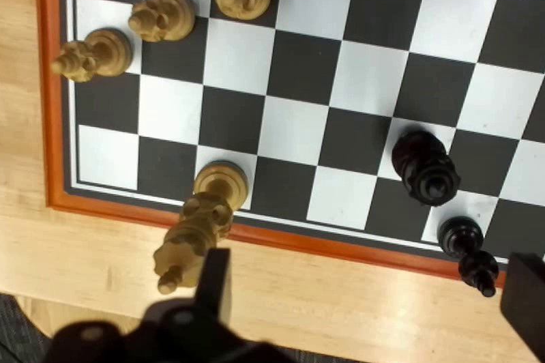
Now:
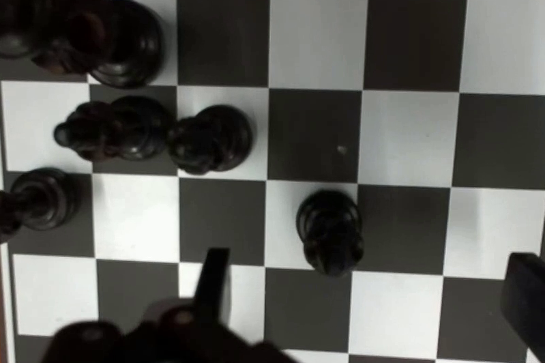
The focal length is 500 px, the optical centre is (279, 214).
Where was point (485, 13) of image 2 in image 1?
out of view
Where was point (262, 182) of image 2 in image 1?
out of view
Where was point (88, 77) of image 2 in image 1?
out of view
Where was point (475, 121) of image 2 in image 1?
out of view
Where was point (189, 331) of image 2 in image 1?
on the gripper
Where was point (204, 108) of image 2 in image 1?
out of view
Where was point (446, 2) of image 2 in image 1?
out of view
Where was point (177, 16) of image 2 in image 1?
out of view
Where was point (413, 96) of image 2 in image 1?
out of view
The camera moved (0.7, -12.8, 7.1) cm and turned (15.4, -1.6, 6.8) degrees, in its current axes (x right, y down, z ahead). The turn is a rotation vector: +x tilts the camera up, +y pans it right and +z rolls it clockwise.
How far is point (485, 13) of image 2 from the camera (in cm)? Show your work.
Match in image 1: out of view, so can't triangulate
Depth ~ 20.1 cm
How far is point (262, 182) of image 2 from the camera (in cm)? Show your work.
Match in image 1: out of view, so can't triangulate
Depth ~ 22.2 cm
